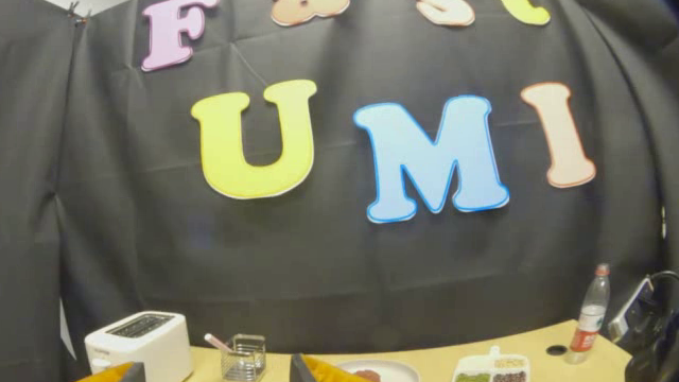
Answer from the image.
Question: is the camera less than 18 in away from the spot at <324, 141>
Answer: No

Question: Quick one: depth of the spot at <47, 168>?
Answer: 30.8 in

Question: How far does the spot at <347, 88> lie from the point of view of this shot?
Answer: 34.6 in

